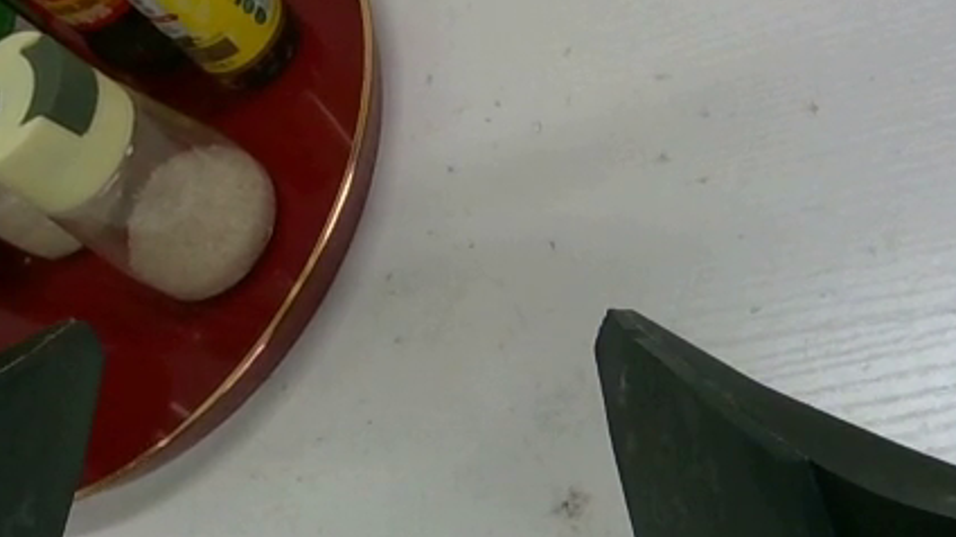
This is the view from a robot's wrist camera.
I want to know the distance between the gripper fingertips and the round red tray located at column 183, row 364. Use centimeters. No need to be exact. 19 cm.
